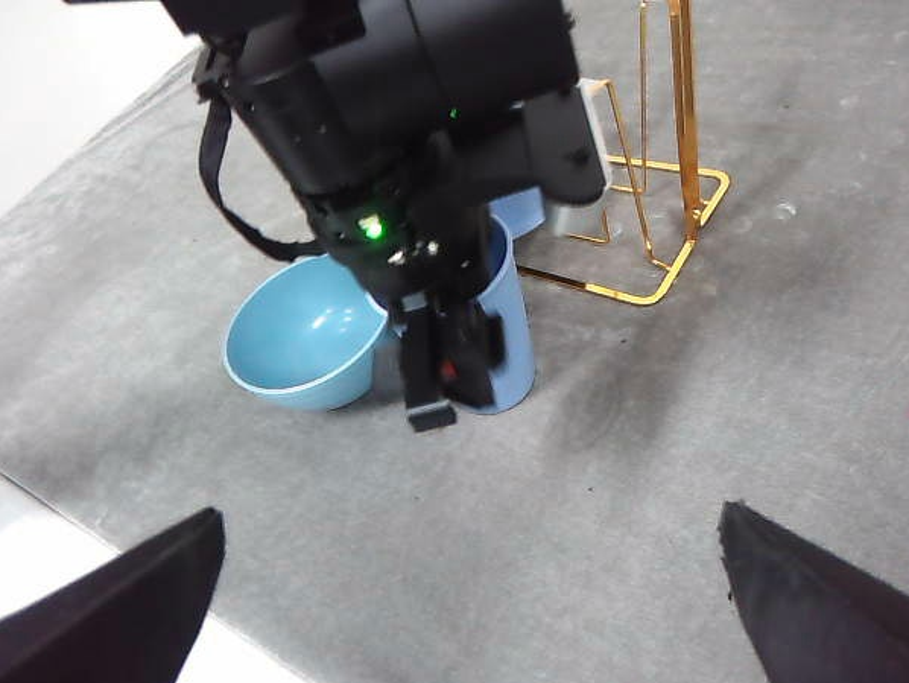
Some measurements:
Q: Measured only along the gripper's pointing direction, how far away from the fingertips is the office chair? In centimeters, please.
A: I can't see the office chair here.
